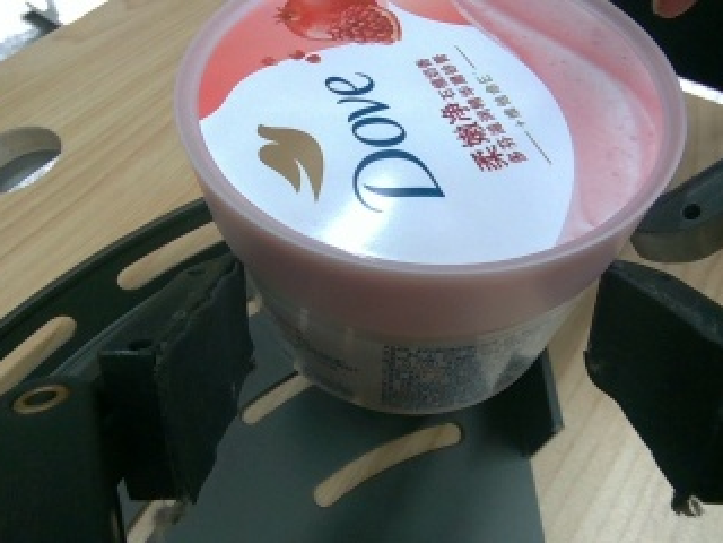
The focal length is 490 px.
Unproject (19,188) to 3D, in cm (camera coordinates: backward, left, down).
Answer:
(-25.5, 17.5, -4.2)

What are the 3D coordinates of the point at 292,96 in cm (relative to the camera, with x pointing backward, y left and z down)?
(-8.0, 1.1, -2.9)

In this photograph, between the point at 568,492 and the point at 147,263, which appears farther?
the point at 147,263

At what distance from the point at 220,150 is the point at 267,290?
2.5 cm

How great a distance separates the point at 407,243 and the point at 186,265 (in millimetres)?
166

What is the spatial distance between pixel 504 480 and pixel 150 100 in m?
0.273

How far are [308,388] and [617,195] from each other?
0.470 feet

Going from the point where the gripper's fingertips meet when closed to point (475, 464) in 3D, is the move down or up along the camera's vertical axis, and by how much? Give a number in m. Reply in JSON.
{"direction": "down", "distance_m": 0.060}

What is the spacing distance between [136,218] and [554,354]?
201 mm

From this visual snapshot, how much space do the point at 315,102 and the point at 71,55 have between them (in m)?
0.318

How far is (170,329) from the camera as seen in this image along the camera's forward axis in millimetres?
70

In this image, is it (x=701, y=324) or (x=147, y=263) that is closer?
(x=701, y=324)

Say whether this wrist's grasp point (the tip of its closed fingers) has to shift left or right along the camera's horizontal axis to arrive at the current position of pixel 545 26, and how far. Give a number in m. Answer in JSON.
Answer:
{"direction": "right", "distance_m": 0.020}

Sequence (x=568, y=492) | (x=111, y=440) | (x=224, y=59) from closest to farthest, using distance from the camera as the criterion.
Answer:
(x=111, y=440) → (x=224, y=59) → (x=568, y=492)

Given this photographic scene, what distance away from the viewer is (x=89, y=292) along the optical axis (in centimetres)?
18.4

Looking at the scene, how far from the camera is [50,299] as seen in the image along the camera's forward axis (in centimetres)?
17.4

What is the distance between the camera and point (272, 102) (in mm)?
80

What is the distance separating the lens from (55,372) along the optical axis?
7.50 inches

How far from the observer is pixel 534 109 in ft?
0.252

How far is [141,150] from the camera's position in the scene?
0.267 meters

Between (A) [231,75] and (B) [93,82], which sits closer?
(A) [231,75]

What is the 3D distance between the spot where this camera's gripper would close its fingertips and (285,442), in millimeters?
93

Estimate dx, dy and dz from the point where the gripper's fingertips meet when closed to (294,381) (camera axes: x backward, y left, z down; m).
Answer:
(-0.077, 0.038, 0.035)

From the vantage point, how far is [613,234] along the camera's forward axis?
0.216ft

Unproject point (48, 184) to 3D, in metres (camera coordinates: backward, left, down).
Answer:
(-0.256, 0.161, -0.045)

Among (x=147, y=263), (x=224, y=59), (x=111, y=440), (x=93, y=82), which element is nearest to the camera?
(x=111, y=440)

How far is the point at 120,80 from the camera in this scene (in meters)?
0.302
